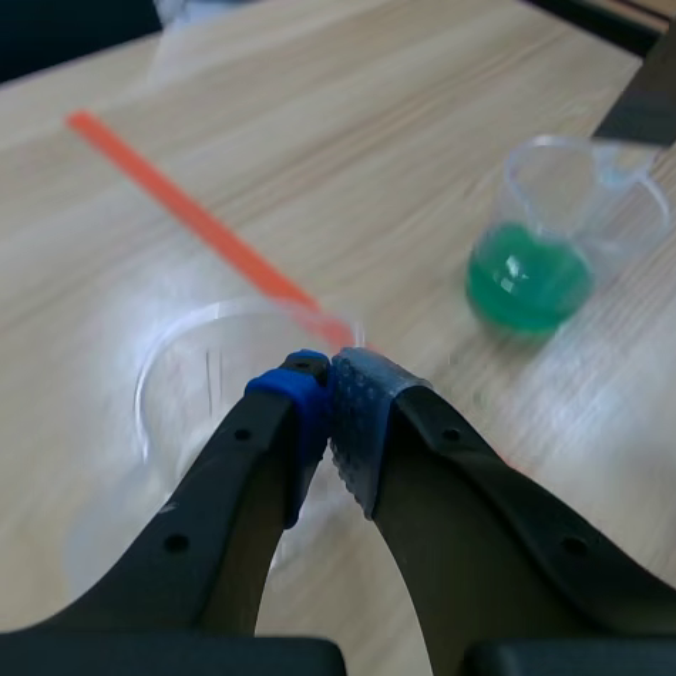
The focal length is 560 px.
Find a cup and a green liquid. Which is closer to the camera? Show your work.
Cup: at (581, 209), depth ≈ 35.9 cm
Green liquid: at (530, 281), depth ≈ 32.4 cm
Compare the depths: 32.4 < 35.9
Answer: green liquid
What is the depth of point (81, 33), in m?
0.496
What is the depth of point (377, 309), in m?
0.354
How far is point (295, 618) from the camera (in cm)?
24.6
